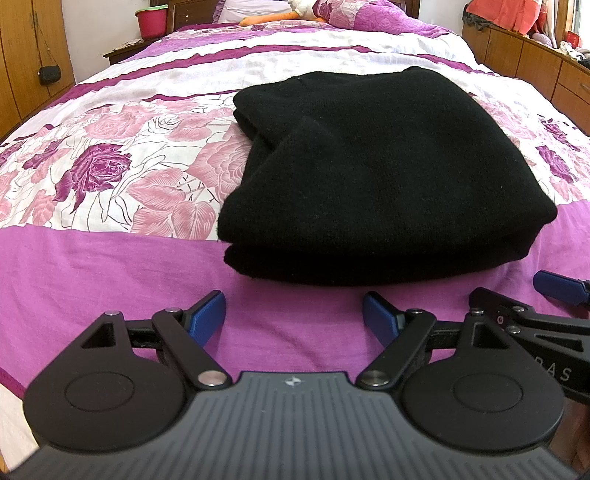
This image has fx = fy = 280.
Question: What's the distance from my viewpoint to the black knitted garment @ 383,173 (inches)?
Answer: 5.6 inches

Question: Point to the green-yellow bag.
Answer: This photo doesn't show any green-yellow bag.

